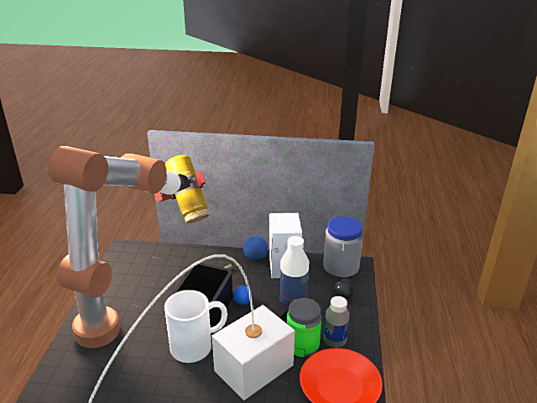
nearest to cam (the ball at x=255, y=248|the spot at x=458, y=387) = ball at x=255, y=248
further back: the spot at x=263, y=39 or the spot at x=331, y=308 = spot at x=263, y=39
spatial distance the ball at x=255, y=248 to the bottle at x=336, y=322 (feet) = 1.0
